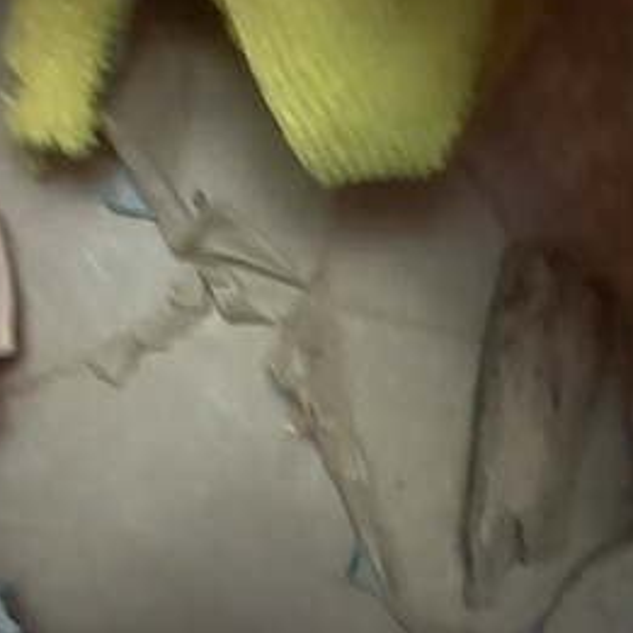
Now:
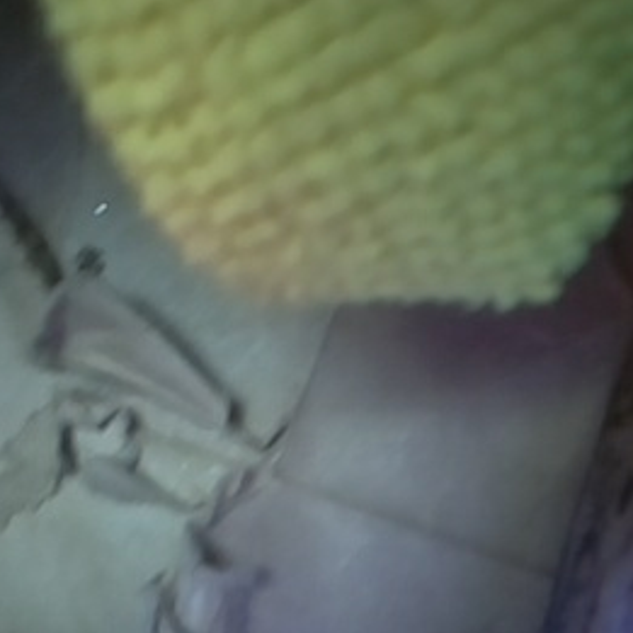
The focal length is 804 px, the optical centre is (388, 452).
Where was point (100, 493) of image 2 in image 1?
[226, 320]
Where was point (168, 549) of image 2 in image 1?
[265, 345]
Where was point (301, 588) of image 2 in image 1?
[335, 358]
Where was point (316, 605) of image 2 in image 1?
[344, 366]
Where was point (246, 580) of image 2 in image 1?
[306, 358]
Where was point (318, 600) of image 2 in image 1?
[345, 363]
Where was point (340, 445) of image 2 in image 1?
[344, 282]
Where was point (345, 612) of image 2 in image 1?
[359, 368]
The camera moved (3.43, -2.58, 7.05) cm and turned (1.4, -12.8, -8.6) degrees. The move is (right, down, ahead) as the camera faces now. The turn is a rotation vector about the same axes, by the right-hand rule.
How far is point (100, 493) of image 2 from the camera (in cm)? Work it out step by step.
Same point in image 1: (226, 320)
Lens distortion: small
With the camera's turn undone = (226, 320) rotated by (-1.4, 12.8, 8.6) degrees = (427, 333)
Disparity in x = 427 - 100 = 327 px
Pixels from centre = 427 - 388 = 39 px
Depth = (focal length * move right - pixels from centre * move ahead) / disparity = (804 * 3.43 - 39 * 7.05) / 327 = (2757.72 - 274.95) / 327 = 2482.77 / 327 = 7.6 cm
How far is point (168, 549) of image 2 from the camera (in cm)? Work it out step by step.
Same point in image 1: (265, 345)
Lens distortion: small
With the camera's turn undone = (265, 345) rotated by (-1.4, 12.8, 8.6) degrees = (461, 362)
Disparity in x = 461 - 168 = 293 px
Pixels from centre = 461 - 388 = 73 px
Depth = (focal length * move right - pixels from centre * move ahead) / disparity = (804 * 3.43 - 73 * 7.05) / 293 = (2757.72 - 514.65) / 293 = 2243.07 / 293 = 7.7 cm
